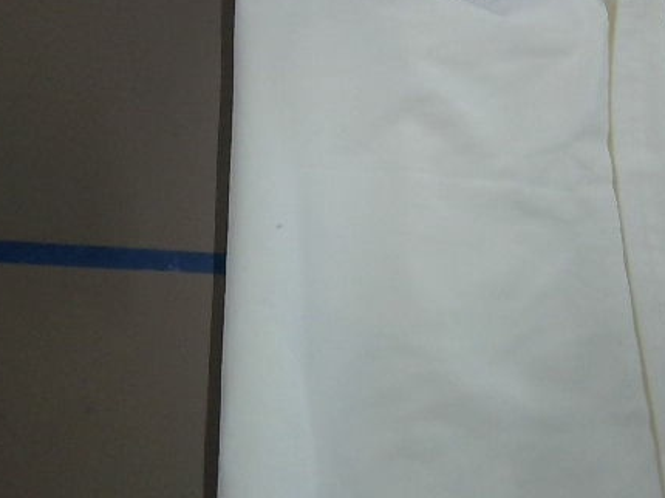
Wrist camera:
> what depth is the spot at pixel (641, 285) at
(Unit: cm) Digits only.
39.3
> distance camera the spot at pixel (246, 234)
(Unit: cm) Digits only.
33.8
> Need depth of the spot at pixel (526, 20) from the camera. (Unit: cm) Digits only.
41.2
